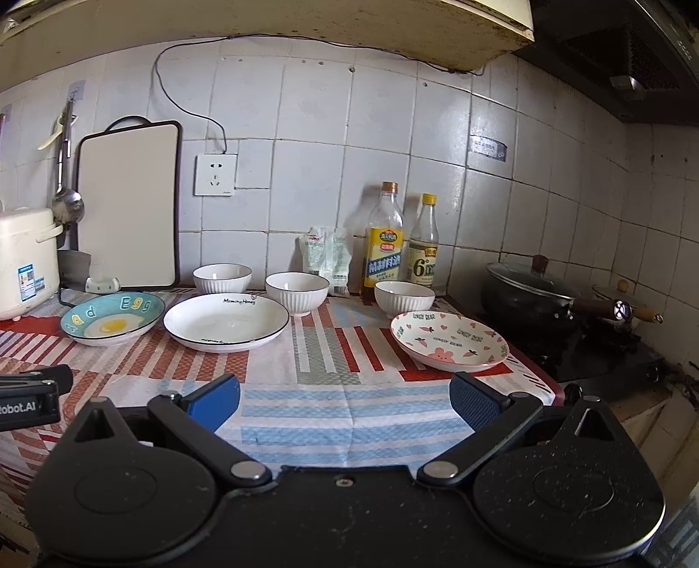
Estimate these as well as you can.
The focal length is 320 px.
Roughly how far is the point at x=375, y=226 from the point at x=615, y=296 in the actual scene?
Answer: 0.762 metres
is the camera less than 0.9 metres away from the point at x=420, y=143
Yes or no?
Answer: Yes
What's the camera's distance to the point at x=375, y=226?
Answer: 0.687 metres
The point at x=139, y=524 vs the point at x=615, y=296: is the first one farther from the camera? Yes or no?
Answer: No
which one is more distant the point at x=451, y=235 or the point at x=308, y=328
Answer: The point at x=451, y=235
